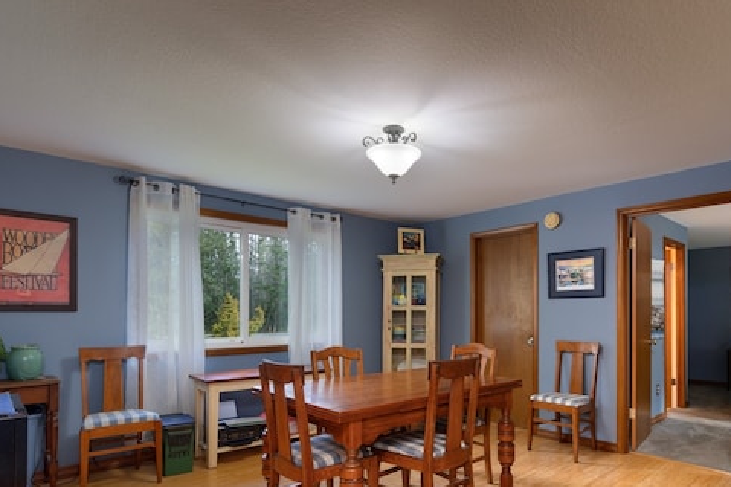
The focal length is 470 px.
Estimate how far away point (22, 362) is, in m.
2.898
